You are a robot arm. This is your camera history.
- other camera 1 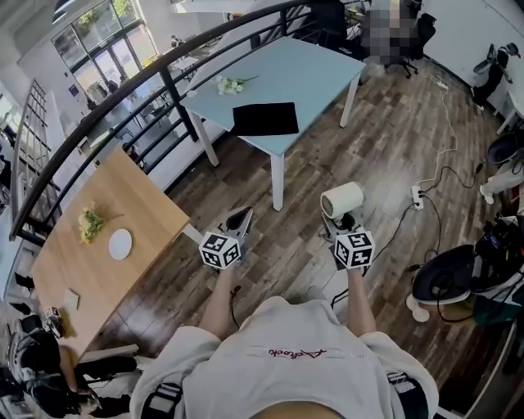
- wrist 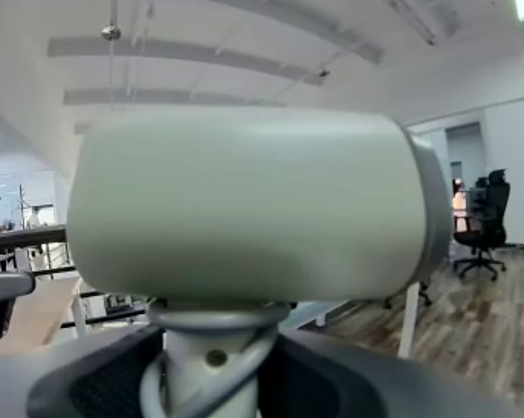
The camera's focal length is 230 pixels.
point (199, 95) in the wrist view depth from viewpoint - 5.0 m
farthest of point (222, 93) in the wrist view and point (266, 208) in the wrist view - Point (222, 93) in the wrist view
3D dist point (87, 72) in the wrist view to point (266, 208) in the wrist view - 4.8 m
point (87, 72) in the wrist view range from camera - 3.0 m
